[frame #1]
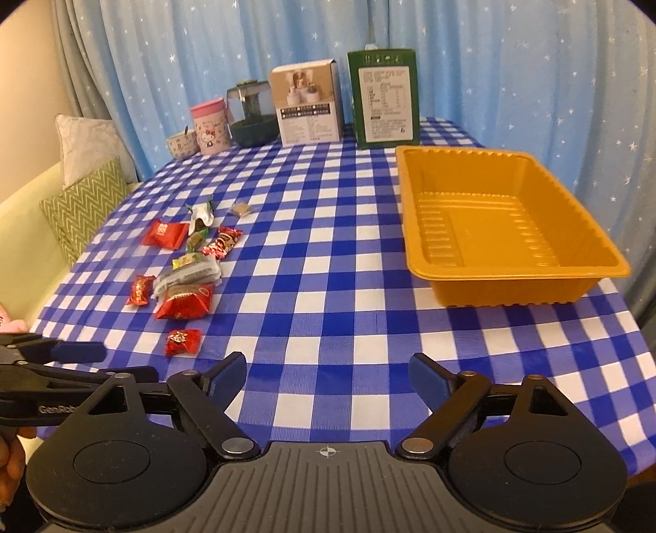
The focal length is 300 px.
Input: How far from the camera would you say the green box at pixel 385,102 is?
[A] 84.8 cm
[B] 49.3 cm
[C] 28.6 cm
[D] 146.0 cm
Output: B
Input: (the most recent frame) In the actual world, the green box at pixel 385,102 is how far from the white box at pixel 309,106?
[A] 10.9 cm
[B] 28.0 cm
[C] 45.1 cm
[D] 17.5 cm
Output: D
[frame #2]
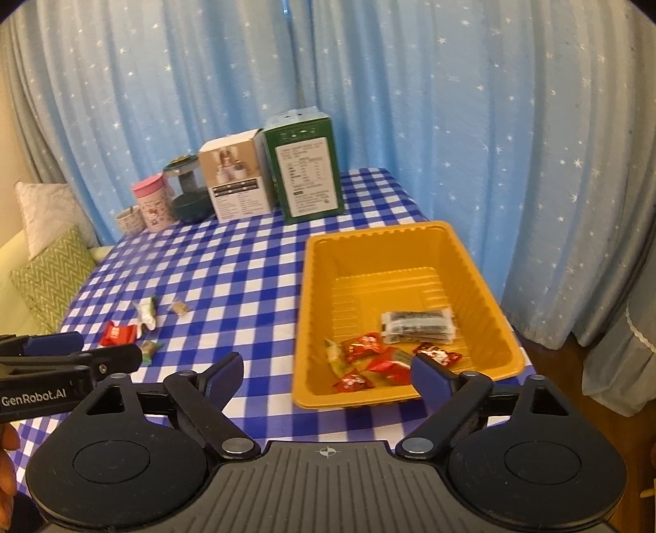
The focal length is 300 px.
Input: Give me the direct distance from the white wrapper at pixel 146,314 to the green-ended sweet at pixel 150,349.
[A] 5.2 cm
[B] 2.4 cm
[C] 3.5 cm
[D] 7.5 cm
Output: D
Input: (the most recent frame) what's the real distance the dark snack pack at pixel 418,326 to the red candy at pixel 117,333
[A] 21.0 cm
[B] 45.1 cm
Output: B
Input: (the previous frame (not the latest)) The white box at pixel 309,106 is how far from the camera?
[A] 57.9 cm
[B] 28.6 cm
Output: A
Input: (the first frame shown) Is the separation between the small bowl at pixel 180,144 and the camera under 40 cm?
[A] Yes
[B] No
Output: B
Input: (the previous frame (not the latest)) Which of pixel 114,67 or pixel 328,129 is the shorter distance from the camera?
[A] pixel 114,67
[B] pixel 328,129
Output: B
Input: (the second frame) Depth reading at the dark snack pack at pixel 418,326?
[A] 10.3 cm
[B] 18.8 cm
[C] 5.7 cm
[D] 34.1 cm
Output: D
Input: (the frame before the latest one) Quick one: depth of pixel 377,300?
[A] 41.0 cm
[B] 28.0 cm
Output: B
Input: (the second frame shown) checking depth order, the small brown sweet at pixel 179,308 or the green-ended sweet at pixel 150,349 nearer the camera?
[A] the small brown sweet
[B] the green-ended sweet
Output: B
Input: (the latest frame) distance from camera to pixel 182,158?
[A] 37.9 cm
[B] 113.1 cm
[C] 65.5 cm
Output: C
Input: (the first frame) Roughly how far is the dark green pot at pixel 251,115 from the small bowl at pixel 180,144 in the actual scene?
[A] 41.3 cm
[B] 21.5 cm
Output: B
